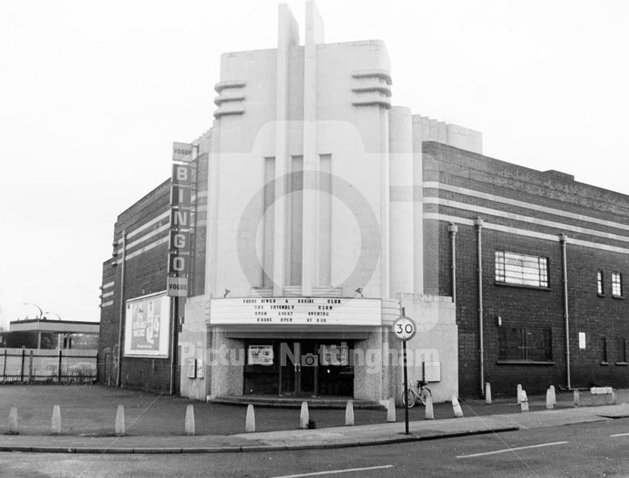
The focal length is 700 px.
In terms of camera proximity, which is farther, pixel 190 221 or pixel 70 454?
pixel 190 221

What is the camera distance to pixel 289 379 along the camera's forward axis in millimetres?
27853

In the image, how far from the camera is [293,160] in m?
28.9

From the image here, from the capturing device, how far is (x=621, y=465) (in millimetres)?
13870

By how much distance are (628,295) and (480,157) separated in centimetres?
1373

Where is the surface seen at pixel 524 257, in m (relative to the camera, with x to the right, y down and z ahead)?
(10.04, 0.91, 33.80)

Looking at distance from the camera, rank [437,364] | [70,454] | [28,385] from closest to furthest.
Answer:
[70,454]
[437,364]
[28,385]

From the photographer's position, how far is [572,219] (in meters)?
36.2

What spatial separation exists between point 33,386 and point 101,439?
29565 millimetres

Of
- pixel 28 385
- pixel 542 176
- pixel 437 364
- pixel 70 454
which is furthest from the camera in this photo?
pixel 28 385

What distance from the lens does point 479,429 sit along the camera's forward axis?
19872 millimetres

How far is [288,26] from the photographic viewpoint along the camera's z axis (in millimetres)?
29406

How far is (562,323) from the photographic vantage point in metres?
34.8

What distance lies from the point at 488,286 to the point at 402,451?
56.0ft

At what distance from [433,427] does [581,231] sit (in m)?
20.3

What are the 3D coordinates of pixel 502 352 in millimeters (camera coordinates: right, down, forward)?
(8511, 5159, 31940)

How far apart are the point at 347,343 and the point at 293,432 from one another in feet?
28.7

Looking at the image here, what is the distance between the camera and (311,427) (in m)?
20.0

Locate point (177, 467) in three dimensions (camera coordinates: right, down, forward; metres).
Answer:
(-2.63, 4.39, 13.43)

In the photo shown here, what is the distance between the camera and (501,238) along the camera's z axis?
108 feet

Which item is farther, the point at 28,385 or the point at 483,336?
the point at 28,385

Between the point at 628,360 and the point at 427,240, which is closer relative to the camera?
the point at 427,240

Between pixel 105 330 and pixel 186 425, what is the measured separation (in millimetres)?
32128
